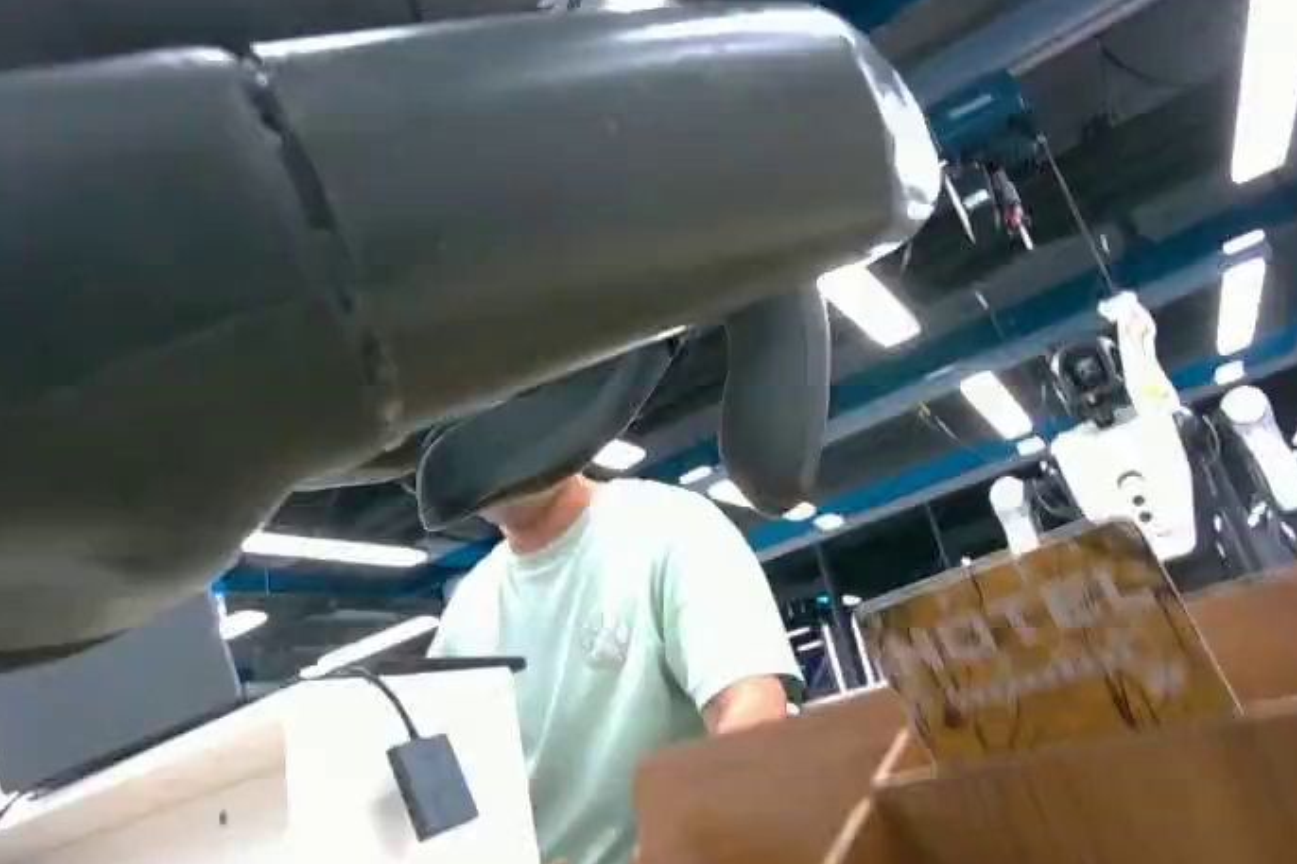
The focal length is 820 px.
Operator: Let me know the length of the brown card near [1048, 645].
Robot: I make the brown card near [1048, 645] about 56 mm.
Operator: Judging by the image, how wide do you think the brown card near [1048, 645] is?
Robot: About 38 mm.
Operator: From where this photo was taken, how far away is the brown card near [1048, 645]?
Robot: About 155 mm.
